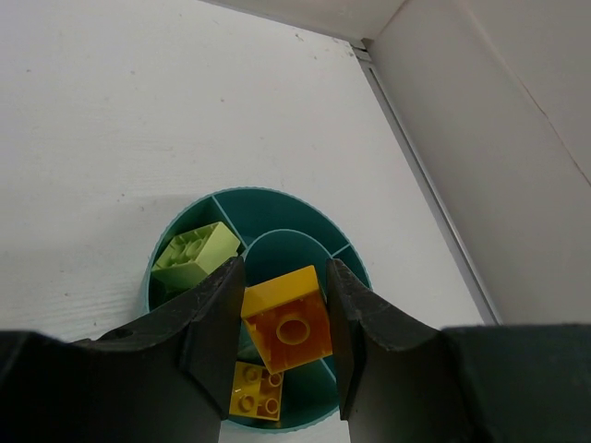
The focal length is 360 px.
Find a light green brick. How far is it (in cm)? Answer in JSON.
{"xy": [194, 254], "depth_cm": 20.0}
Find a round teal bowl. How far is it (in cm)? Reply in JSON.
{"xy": [286, 235], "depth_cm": 21.4}
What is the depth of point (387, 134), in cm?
53.2
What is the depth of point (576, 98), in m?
0.43
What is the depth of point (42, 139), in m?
0.29
